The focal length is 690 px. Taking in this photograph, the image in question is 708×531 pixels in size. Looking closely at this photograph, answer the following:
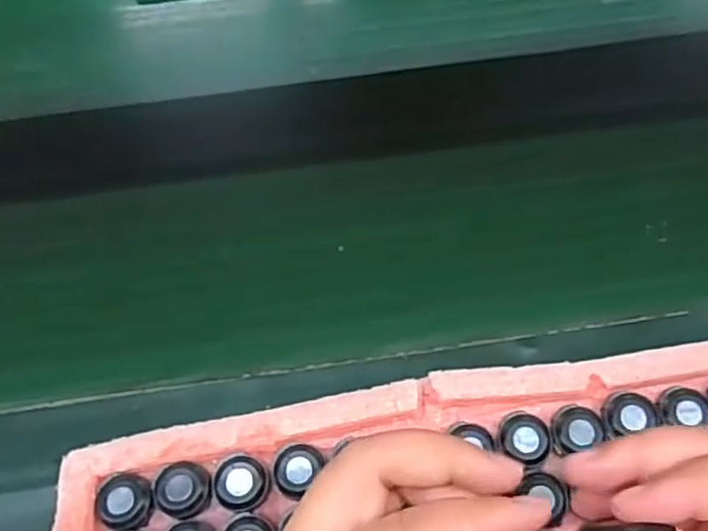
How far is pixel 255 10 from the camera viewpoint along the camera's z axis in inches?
24.36

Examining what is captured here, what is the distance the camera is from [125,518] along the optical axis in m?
0.37

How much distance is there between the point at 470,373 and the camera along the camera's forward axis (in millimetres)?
383

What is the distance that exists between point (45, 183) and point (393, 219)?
0.61m

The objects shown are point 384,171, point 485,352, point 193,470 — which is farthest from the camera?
point 384,171

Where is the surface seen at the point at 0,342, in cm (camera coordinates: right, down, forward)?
(-24.5, 5.4, 50.1)

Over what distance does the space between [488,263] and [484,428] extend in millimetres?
203

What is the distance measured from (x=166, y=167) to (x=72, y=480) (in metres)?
0.70

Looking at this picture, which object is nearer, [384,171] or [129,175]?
[384,171]

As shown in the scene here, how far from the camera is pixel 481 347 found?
42.0 centimetres

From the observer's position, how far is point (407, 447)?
20.1 centimetres

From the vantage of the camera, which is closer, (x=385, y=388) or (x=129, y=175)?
(x=385, y=388)

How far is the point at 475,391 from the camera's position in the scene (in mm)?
379

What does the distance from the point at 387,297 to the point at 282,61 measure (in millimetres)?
231

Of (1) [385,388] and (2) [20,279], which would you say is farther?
(2) [20,279]

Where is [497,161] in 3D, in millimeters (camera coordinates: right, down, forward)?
(117, -85, 557)

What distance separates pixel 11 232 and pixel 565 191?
413 millimetres

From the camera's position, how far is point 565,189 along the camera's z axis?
53.4cm

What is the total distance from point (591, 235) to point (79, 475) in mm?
384

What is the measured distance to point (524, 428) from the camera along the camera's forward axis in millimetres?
369

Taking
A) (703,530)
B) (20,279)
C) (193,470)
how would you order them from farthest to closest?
(20,279), (193,470), (703,530)

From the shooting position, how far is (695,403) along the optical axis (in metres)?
0.37

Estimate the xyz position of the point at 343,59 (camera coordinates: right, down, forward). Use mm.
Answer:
(-8, -181, 614)
